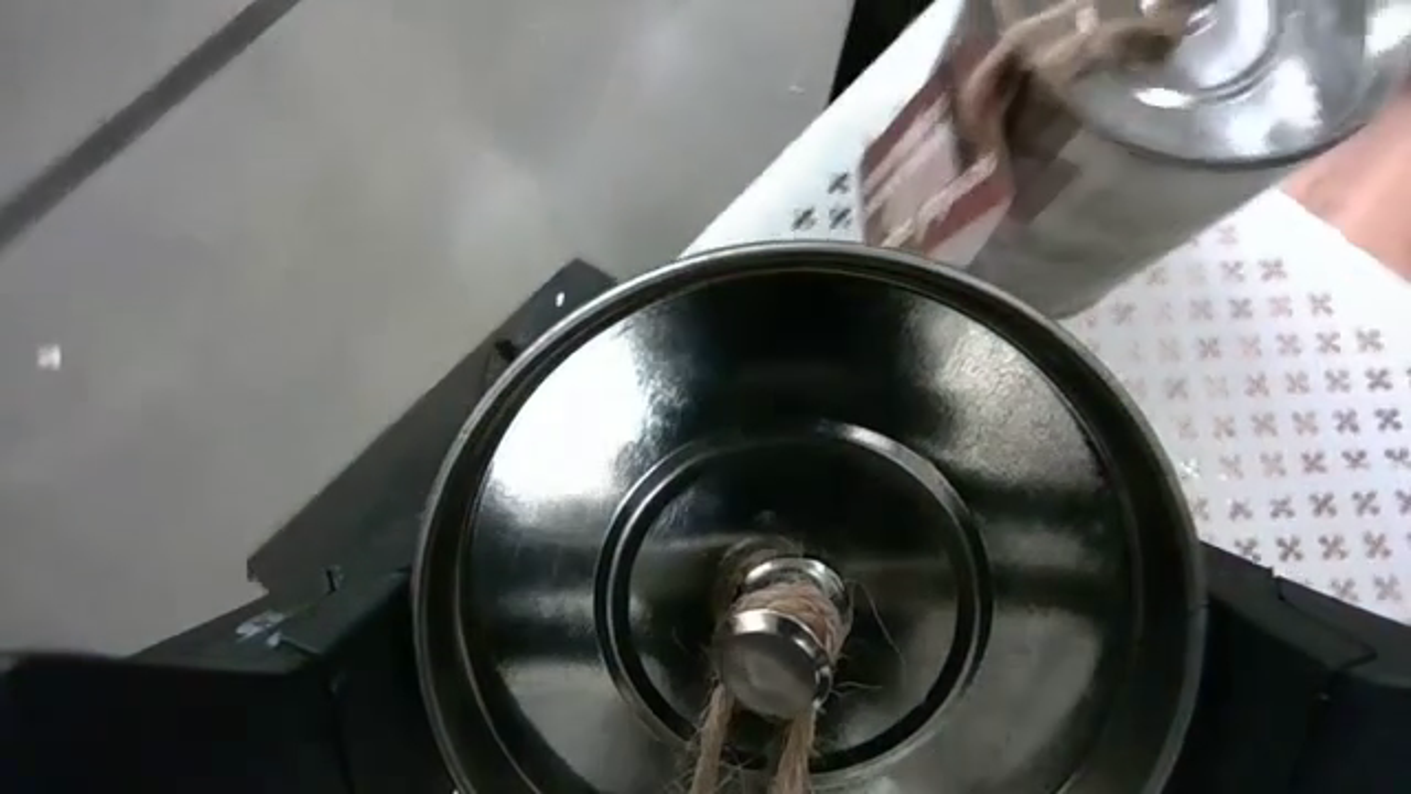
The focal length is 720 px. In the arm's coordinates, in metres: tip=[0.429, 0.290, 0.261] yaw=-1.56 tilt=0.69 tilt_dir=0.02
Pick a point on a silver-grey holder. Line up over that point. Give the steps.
Silver-grey holder: pixel (805, 550)
Spot straight below the gripper: (777, 528)
Gap right in the image ~ 0.002 m
Gap up in the image ~ -0.006 m
Image right, in the arm's axes = (cos(yaw), sin(yaw)) = (cos(-1.56), sin(-1.56)) = (0.011, -1.000)
Image up, in the arm's axes = (-sin(yaw), cos(yaw)) = (1.000, 0.011)
Move = gap right * image right + gap up * image up = 0.002 * (0.011, -1.000) + (-0.006) * (1.000, 0.011) = (-0.006, -0.002) m
Target = tip + move = (0.429, 0.290) + (-0.006, -0.002) = (0.423, 0.288) m
Distance to move = sqrt((-0.006)**2 + (-0.002)**2) = 0.006 m
Lined up before the move (within 0.02 m)? 0.006 < 0.02, so yes
